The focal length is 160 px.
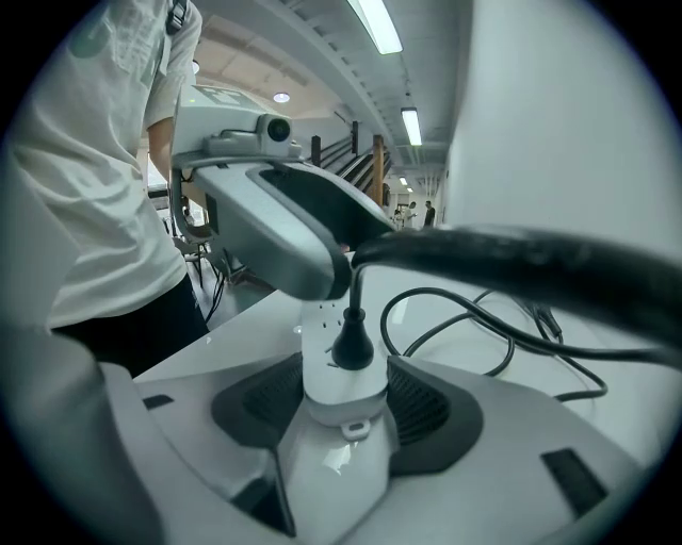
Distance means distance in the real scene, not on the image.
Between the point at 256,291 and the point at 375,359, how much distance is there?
231.2cm

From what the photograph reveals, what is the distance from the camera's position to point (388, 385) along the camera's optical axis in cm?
6.6

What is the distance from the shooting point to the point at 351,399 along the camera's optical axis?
2.30 inches

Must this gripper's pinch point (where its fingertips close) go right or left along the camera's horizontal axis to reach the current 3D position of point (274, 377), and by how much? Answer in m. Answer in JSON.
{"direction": "left", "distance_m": 0.019}

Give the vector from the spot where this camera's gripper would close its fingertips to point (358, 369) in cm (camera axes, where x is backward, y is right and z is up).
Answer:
(3.5, 1.4, 0.8)

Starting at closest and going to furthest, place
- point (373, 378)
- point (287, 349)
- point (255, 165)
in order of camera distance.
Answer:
1. point (373, 378)
2. point (255, 165)
3. point (287, 349)

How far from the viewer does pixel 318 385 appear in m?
0.064

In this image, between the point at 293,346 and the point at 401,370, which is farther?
the point at 293,346

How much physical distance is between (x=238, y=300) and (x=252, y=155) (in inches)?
88.04

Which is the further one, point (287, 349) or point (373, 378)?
point (287, 349)

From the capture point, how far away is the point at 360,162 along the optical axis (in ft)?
6.212

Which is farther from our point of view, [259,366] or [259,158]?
[259,158]

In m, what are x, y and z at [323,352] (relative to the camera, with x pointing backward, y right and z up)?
(-0.080, -0.011, -0.041)

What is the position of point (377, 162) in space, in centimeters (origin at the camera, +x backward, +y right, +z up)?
(-239.7, 57.9, 194.3)

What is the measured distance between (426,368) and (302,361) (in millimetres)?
56

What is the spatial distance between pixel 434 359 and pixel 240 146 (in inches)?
10.07

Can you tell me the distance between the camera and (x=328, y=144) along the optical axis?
3.281 meters

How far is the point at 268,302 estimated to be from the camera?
231mm

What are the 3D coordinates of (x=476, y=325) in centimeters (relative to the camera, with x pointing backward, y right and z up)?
(-16.8, 17.0, -6.3)

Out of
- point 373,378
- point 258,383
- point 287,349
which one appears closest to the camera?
point 258,383

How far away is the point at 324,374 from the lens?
0.069 metres

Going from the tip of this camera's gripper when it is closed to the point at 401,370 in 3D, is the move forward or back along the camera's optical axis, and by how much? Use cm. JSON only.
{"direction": "back", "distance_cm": 4.7}

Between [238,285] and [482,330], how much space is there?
268.2 cm

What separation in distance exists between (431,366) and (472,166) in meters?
1.660

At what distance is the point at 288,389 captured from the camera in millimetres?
59

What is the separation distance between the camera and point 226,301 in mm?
1856

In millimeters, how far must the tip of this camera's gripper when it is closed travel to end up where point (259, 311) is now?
154
